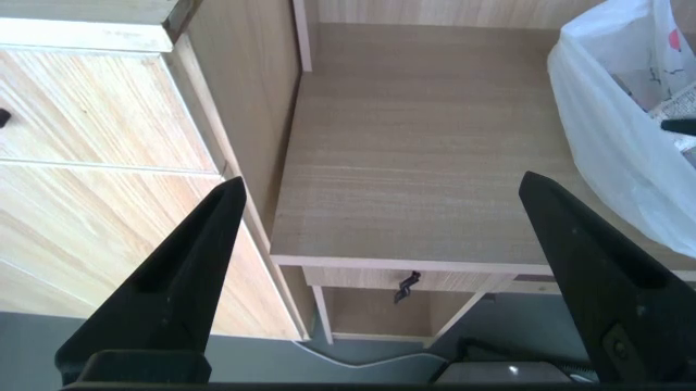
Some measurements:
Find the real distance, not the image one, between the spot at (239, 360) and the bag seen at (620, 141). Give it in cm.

About 96.5 cm.

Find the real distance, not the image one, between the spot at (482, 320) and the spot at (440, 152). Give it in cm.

About 74.2 cm.

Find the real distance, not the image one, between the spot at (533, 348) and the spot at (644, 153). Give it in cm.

About 80.9 cm.

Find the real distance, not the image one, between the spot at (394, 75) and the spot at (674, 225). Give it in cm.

About 40.3 cm.

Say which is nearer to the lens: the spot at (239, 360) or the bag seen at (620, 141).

The bag seen at (620, 141).

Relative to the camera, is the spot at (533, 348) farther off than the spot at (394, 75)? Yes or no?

Yes.

